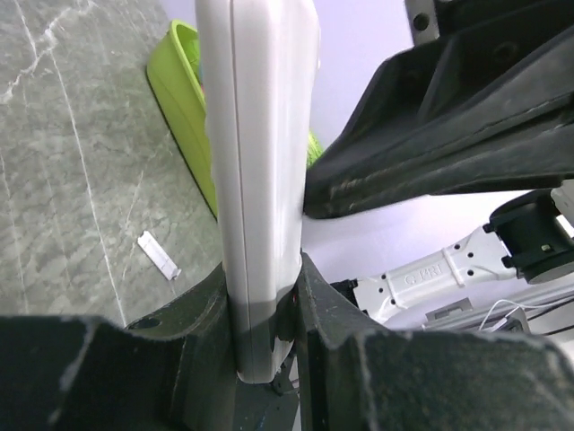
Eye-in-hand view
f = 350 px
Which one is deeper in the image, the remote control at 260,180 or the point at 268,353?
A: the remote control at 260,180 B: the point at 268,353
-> B
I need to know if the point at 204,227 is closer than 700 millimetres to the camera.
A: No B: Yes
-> B
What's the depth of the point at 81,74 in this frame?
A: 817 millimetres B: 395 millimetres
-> B
